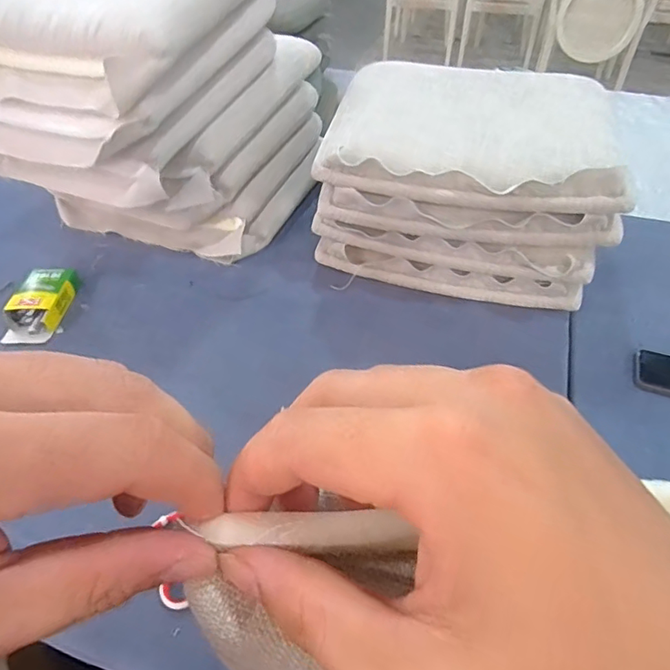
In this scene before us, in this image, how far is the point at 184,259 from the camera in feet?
3.154

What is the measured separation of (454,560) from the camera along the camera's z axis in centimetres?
11.2

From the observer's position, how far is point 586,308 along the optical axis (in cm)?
85.8

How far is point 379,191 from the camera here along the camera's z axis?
739mm

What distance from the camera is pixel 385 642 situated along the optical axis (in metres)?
0.121

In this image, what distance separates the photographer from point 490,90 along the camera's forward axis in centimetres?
88.0

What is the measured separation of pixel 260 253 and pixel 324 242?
0.461ft

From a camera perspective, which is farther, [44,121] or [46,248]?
[46,248]

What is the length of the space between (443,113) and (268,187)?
35.4 centimetres

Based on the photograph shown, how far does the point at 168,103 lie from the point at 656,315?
84.9 cm

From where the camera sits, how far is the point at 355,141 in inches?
29.70

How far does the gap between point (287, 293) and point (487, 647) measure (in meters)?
0.806

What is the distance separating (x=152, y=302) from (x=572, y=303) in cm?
69.9

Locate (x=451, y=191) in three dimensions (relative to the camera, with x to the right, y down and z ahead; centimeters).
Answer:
(16.4, -20.2, 71.5)

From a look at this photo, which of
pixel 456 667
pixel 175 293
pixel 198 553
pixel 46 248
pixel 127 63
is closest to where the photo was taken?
pixel 456 667

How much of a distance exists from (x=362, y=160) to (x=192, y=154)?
293 mm

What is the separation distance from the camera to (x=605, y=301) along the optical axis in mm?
875

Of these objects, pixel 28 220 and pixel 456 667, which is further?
pixel 28 220

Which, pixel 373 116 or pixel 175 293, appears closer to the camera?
pixel 373 116

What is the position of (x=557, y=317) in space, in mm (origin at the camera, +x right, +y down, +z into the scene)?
(373, -29, 847)

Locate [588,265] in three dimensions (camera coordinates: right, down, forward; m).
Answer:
(0.391, -0.107, 0.779)

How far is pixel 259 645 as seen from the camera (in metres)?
0.162

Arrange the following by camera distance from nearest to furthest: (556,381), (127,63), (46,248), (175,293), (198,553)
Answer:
1. (198,553)
2. (127,63)
3. (556,381)
4. (175,293)
5. (46,248)
